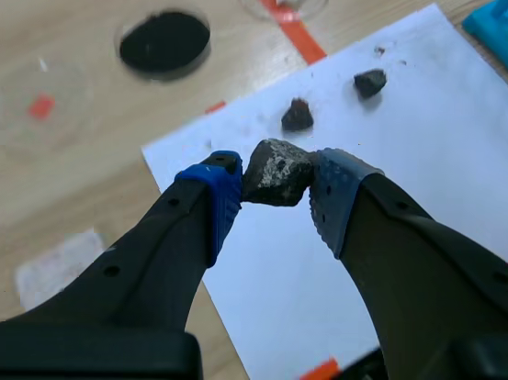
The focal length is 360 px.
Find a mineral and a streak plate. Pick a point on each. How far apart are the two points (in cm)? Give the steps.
Mineral: pixel (277, 172), depth ≈ 12.5 cm
Streak plate: pixel (58, 264), depth ≈ 24.6 cm
Gap across the image ≈ 15.4 cm
Depth gap = 24.6 − 12.5 = 12.1 cm
Total distance = √(gap across the image² + depth gap²) = √(15.4² + 12.1²) = 19.6 cm
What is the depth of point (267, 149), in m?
0.13
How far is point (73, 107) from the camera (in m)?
0.31
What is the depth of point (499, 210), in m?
0.26
